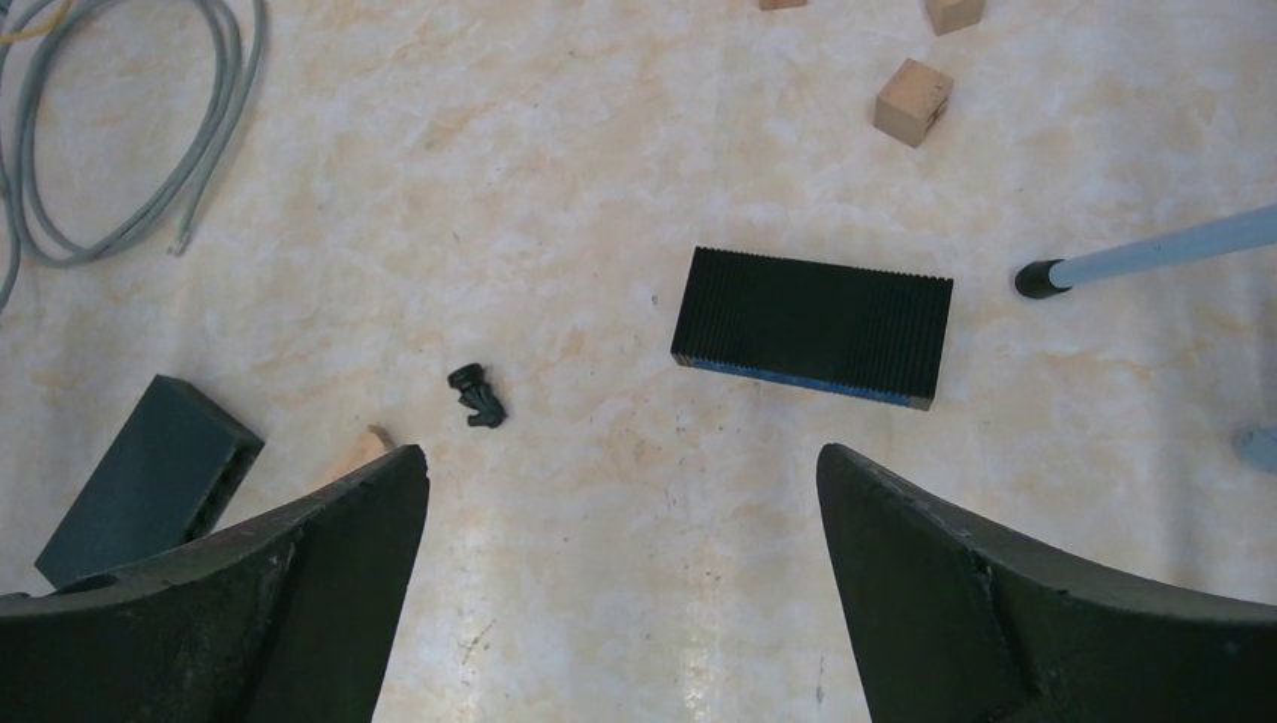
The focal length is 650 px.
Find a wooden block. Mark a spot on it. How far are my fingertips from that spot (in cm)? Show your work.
Where the fingertips would meet: at (621, 456), depth: about 14.9 cm
Wooden block: at (911, 106), depth: about 36.1 cm
Ahead = object depth - fingertip depth = 36.1 - 14.9 = 21.2 cm
Right of the fingertips: about 15.6 cm
Down from the fingertips: about -16.5 cm
Total distance = sqrt(ahead^2 + right^2 + down^2) = sqrt(21.2^2 + 15.6^2 + (-16.5)^2) = 31.1 cm
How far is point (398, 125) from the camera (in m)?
0.500
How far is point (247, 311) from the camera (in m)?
0.497
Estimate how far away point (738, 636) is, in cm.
34.6
